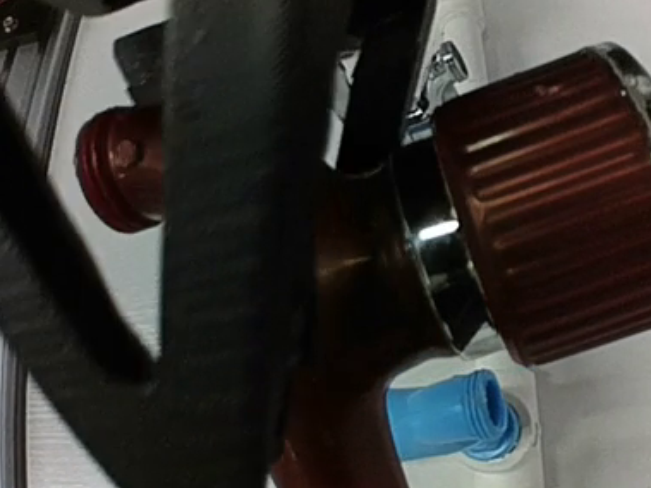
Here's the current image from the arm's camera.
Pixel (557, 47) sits thirty-nine centimetres from the camera.
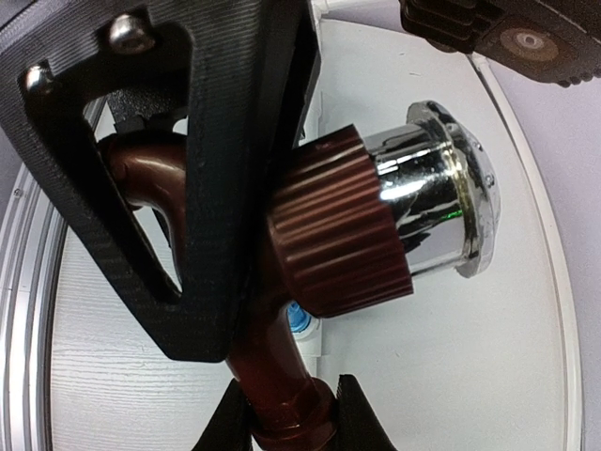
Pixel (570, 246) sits forty-three centimetres from the camera.
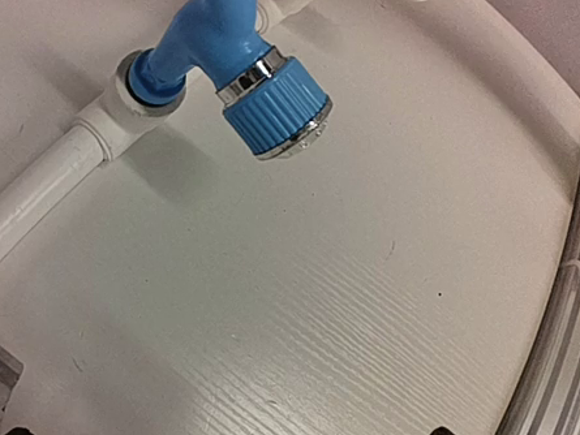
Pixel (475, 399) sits twenty-eight centimetres from the camera.
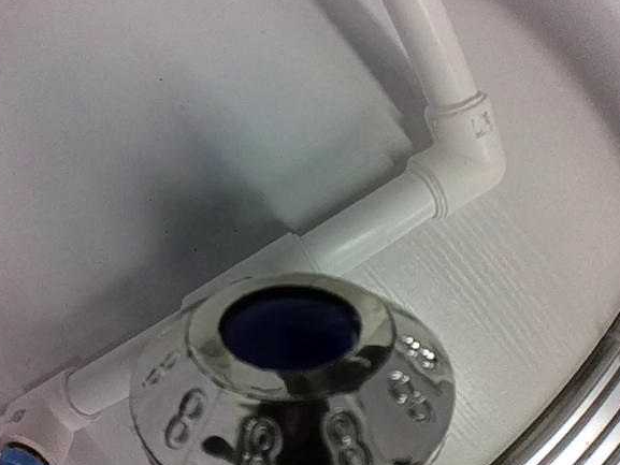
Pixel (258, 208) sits nineteen centimetres from the camera.
